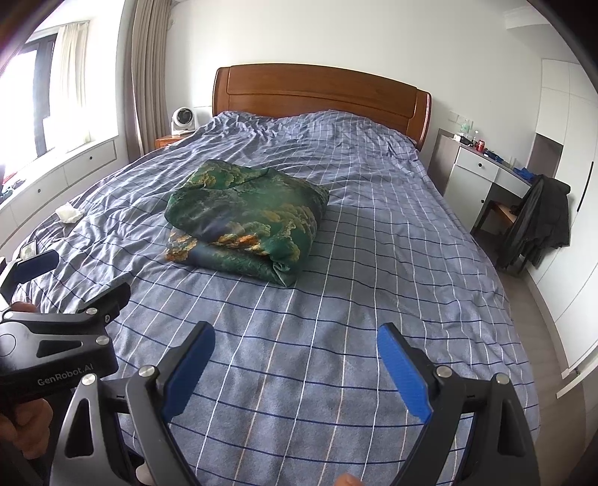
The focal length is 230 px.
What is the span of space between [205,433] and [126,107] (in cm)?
266.1

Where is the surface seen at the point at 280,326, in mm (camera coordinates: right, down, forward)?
(-22, 102, 337)

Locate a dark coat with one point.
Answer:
(538, 224)

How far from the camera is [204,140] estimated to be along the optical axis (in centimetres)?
120.5

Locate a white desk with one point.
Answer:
(486, 175)

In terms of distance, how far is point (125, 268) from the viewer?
1.275 ft

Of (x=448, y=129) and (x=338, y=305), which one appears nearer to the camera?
(x=338, y=305)

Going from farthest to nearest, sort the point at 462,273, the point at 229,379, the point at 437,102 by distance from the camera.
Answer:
the point at 437,102 → the point at 462,273 → the point at 229,379

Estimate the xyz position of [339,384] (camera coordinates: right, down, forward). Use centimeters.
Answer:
(6.0, 16.9, 27.2)

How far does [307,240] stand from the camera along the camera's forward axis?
423 millimetres

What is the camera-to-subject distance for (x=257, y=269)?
39.6 cm

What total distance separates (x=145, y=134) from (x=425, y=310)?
2.67 m

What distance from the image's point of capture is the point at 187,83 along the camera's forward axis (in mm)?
1687

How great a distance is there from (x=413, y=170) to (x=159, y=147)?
86.13 inches

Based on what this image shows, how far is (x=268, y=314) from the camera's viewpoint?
353 millimetres

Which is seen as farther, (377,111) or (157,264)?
(377,111)

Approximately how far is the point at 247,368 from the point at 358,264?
28.8 cm

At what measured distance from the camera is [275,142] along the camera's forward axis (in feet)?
4.16

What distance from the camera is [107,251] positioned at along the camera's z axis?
1.359ft
